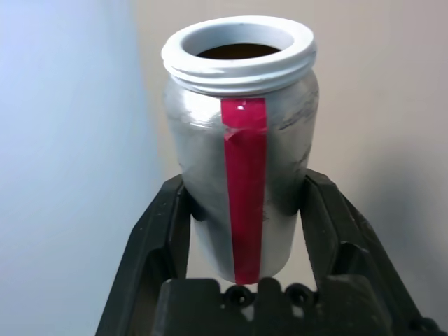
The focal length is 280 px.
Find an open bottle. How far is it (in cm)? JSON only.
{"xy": [241, 140], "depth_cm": 7.6}
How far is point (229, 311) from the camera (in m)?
0.058
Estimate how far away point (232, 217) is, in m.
0.097
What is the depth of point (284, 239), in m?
0.114
